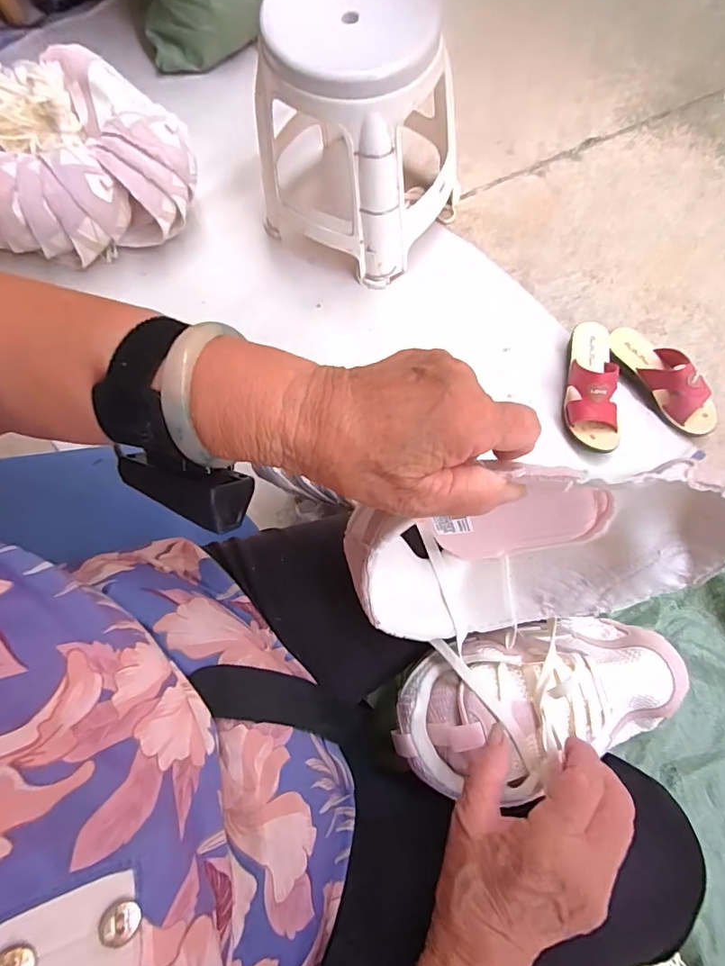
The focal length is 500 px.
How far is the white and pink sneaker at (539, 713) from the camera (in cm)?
35.4
